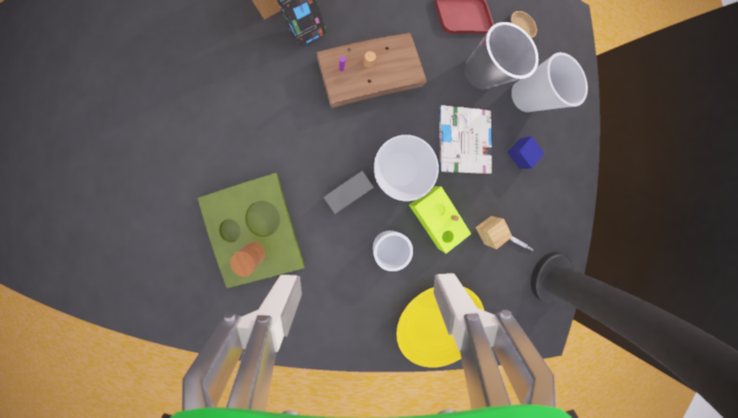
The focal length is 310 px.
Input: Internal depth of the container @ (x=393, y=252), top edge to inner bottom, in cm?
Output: 3.4 centimeters.
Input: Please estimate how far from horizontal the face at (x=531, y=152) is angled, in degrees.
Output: 0 deg.
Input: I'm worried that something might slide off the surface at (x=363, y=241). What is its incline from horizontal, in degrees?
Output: 0 deg.
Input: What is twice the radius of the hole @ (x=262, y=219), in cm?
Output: 5.0 centimeters.
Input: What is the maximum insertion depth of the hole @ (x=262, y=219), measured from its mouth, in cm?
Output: 1.1 centimeters.
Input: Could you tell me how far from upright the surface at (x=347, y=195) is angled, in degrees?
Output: 90 deg.
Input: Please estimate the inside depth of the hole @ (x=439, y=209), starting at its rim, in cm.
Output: 0.5 centimeters.
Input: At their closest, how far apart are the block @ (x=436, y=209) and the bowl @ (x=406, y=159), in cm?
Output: 0.9 centimeters.
